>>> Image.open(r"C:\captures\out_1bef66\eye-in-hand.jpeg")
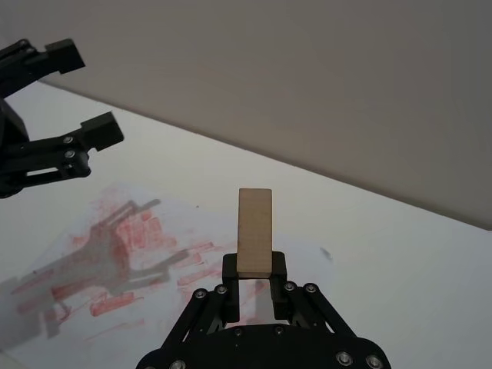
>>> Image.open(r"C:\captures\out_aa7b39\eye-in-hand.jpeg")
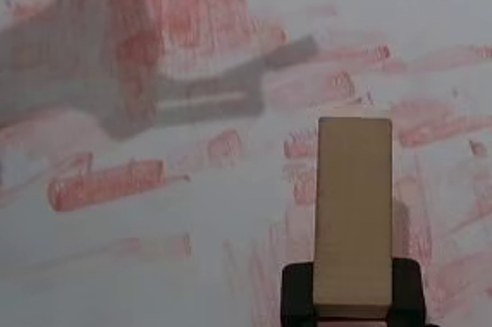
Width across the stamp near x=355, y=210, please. 1.9 cm
